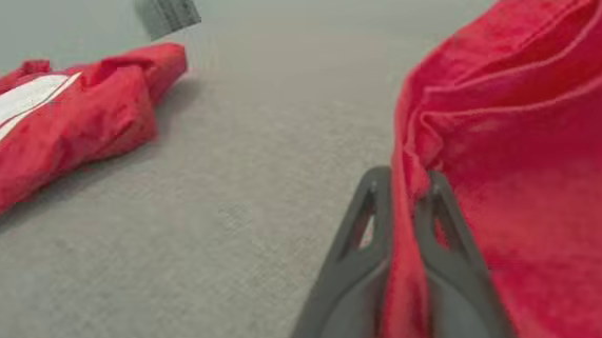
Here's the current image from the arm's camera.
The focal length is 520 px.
| sensor-to-point at (353,115) distance | 0.342 m. |
| the point at (135,141) camera distance | 0.375 m. |
| the point at (50,104) depth estimate | 0.375 m. |
| measured distance the point at (335,126) to the point at (169,94) | 0.168 m. |
| greater camera distance (the point at (139,198), the point at (169,94)) | The point at (169,94). |
| camera-to-point at (129,144) distance | 0.375 m. |
| the point at (335,126) depth estimate | 0.336 m. |
| the point at (129,144) ↔ the point at (135,141) distance | 0.005 m. |
